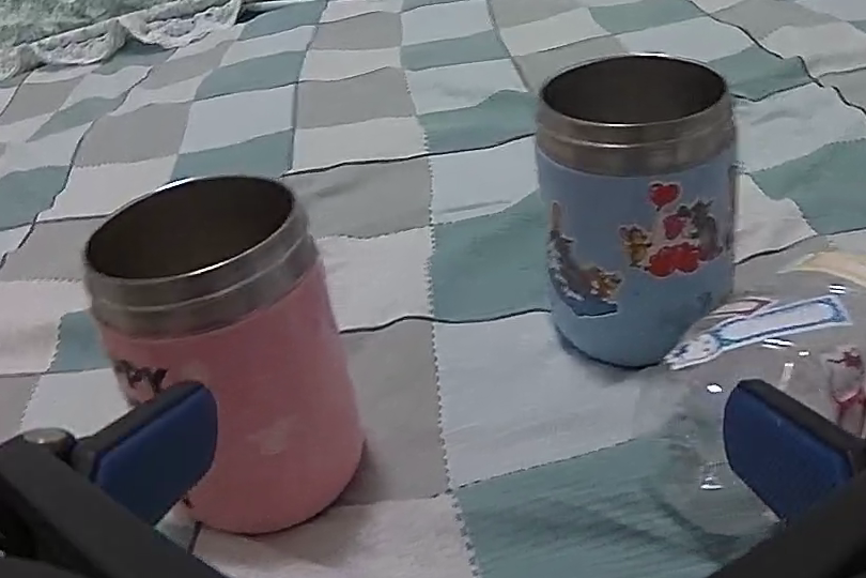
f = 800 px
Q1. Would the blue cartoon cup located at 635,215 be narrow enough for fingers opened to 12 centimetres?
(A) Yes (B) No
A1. (A) Yes

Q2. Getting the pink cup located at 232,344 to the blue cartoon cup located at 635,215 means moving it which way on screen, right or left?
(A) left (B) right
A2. (B) right

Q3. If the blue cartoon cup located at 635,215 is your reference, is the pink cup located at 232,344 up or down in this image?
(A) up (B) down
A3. (B) down

